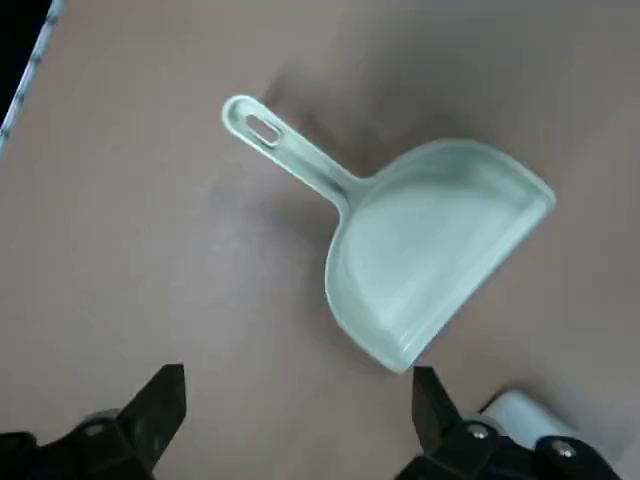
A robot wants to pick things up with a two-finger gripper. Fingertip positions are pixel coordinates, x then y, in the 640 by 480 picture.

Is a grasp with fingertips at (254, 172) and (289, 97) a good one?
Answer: Yes

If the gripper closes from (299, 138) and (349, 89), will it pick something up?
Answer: No

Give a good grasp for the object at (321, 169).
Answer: [[273, 173], [308, 126]]

